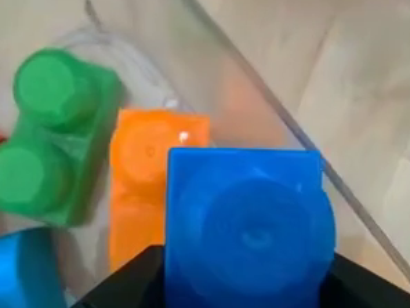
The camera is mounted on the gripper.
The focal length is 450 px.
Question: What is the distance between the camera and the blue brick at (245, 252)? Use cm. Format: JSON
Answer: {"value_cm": 7.4}

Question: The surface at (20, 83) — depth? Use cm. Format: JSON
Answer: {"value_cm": 14.5}

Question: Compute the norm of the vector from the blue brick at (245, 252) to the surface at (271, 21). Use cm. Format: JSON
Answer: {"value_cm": 13.8}

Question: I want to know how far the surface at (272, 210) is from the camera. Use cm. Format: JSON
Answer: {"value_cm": 7.5}

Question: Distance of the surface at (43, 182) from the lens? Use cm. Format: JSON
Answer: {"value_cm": 14.4}

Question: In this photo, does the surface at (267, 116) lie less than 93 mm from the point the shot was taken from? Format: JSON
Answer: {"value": false}

